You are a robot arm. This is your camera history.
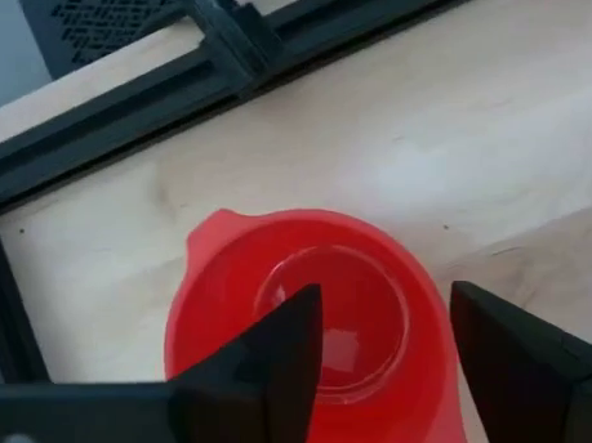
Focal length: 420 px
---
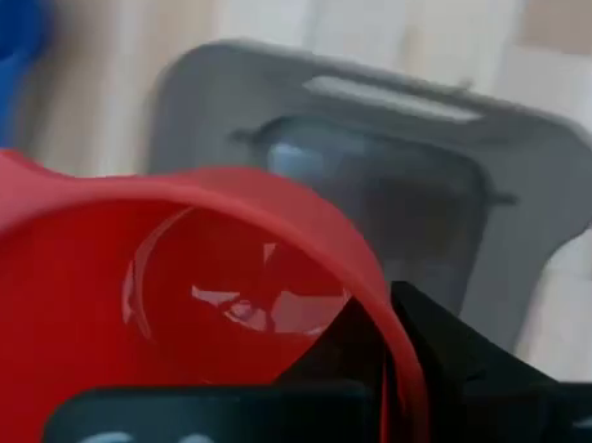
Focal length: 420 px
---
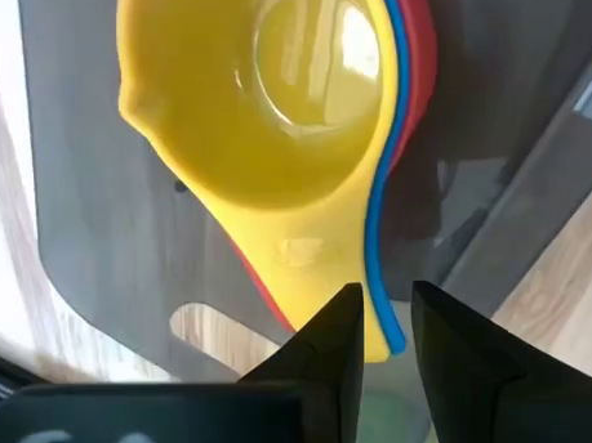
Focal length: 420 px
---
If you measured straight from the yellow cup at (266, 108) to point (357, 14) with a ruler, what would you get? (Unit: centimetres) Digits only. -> 4.6
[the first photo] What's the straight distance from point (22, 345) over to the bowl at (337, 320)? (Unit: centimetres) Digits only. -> 14.2
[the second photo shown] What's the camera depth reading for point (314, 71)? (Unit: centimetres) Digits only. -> 19.8
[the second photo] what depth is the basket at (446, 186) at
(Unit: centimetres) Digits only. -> 19.3
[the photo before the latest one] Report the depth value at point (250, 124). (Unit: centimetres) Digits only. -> 20.6
